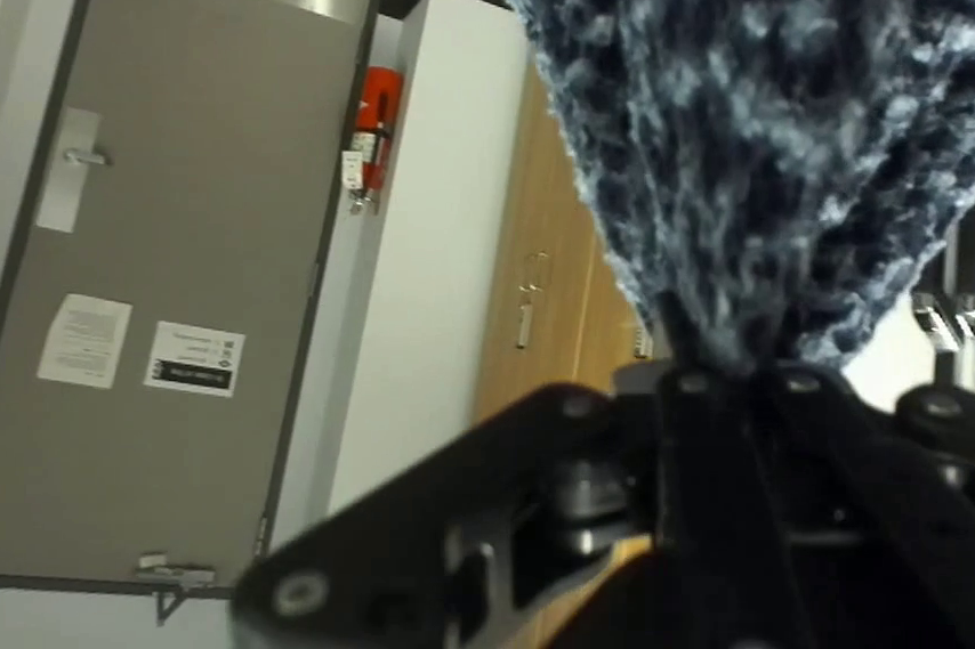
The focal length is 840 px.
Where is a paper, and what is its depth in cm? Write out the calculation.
Location: (91, 322)
Edges: (73, 384), (95, 298)
Span in the image = √((95 − 73)² + (384 − 298)²) = 89 px
Physical span ≈ 28.8 cm
Depth = focal length × physical span / span in the image = 840 × 28.8 / 89 = 271.8 cm
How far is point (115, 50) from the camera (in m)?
2.89
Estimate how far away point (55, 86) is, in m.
2.80
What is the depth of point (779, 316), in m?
0.13
